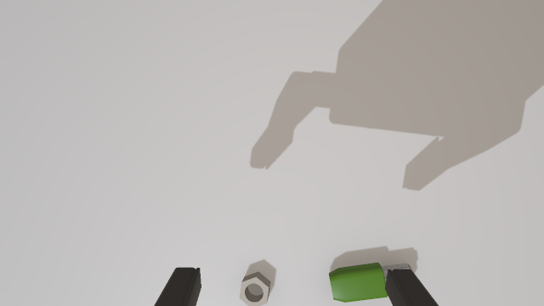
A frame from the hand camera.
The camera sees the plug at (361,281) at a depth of 16 cm.
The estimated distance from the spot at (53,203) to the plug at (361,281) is 20 cm.
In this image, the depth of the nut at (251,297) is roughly 18 cm.
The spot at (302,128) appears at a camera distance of 18 cm.
